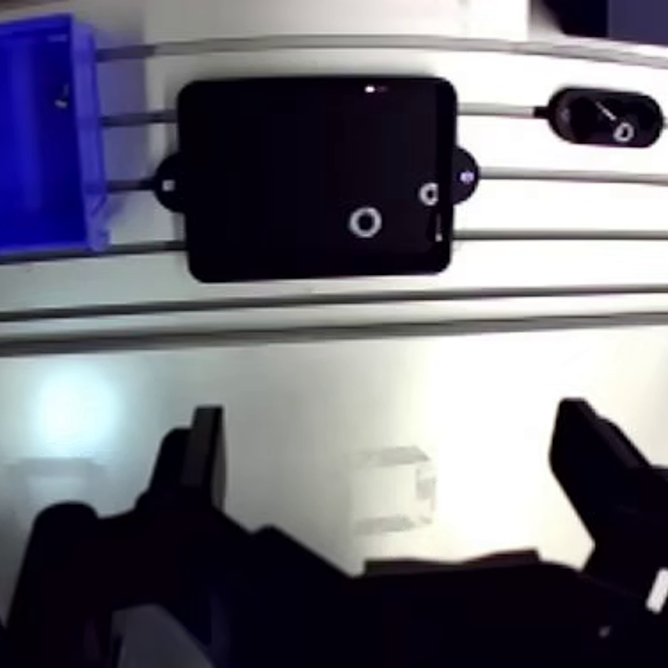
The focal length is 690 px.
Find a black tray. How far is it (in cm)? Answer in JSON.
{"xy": [269, 159], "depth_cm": 48.1}
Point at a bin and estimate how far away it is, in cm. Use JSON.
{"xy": [11, 231], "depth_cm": 46.6}
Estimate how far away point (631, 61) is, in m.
0.462
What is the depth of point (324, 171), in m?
0.486
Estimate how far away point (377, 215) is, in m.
0.502
